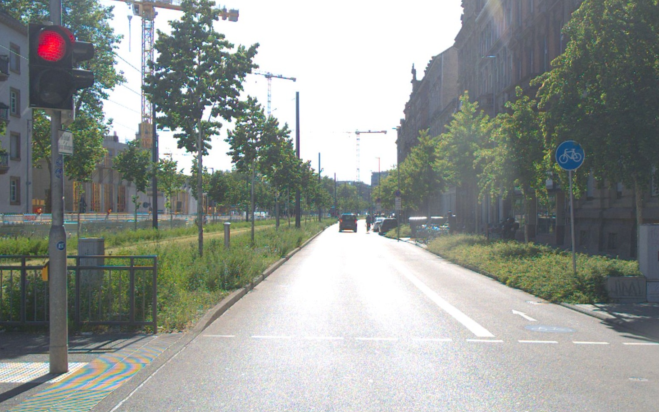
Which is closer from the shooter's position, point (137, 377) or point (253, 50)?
point (137, 377)

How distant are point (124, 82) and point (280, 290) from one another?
58.1 metres

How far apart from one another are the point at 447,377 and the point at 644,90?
1009 centimetres

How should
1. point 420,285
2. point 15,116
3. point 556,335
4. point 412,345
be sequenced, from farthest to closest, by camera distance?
point 15,116
point 420,285
point 556,335
point 412,345

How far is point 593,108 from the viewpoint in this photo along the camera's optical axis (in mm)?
15778

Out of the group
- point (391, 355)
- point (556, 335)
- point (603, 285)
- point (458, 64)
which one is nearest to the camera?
point (391, 355)

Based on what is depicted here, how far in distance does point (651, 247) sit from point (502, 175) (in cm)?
1183

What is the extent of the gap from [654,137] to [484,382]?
986 cm

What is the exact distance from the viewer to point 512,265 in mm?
19501

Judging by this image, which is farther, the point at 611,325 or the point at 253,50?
the point at 253,50

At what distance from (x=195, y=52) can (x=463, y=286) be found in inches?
317

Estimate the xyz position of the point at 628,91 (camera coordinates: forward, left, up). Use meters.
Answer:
(14.91, -6.20, 2.27)

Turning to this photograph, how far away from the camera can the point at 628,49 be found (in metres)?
14.7

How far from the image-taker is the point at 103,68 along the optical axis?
64.2 m

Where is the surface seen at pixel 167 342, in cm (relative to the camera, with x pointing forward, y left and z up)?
(881, 194, -157)

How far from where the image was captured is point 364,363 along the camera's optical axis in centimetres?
778

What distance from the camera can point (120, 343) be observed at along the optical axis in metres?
8.83

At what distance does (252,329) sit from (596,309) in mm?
6344

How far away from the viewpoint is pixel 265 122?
26.7 m

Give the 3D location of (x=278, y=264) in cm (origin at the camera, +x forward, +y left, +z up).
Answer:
(2154, 150, -166)

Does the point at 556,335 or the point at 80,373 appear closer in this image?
the point at 80,373

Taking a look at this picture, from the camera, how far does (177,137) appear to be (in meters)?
16.9

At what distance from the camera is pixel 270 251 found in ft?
83.8
